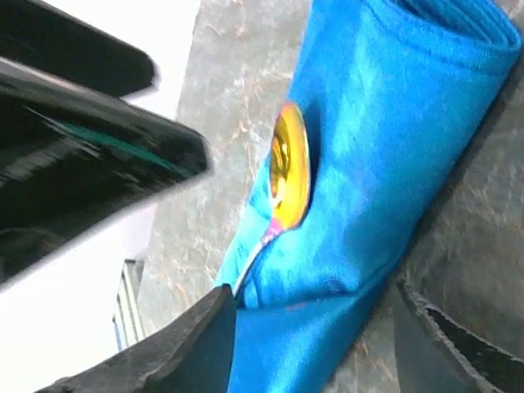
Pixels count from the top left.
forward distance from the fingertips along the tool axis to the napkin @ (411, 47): 3.2 cm
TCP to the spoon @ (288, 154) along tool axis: 6.4 cm
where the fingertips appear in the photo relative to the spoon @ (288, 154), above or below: below
